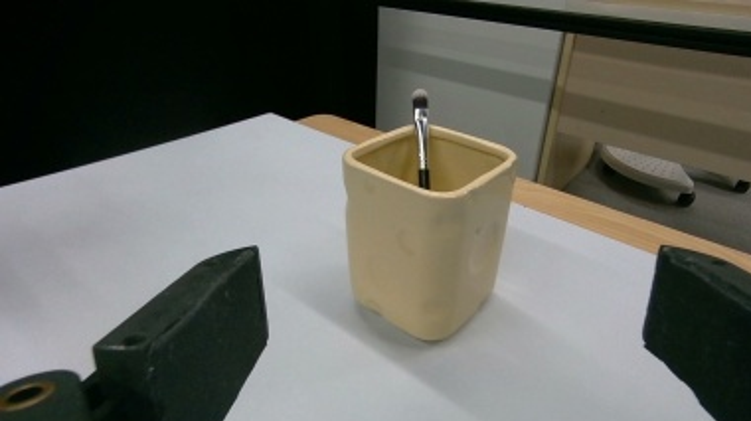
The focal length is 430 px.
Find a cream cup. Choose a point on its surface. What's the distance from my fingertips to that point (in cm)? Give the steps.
Where the fingertips would meet: pixel (452, 261), depth ≈ 11.2 cm
Cream cup: pixel (429, 238), depth ≈ 21.9 cm
Forward = object depth - fingertip depth = 21.9 - 11.2 = 10.7 cm
Right of the fingertips ≈ -0.3 cm
Down from the fingertips ≈ -0.6 cm
Straight-line distance = √(forward² + right² + down²) = √(10.7² + (-0.3)² + (-0.6)²) = 10.7 cm
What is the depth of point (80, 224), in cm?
37.0
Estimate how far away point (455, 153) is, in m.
0.281
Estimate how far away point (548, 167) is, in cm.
151.9
